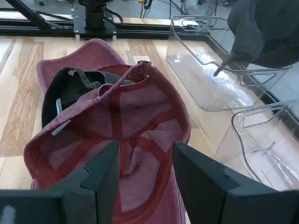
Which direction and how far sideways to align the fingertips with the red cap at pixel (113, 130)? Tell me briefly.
Close to 3.1 centimeters to the left.
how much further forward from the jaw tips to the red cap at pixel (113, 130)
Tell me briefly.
About 17.9 centimeters along the axis.
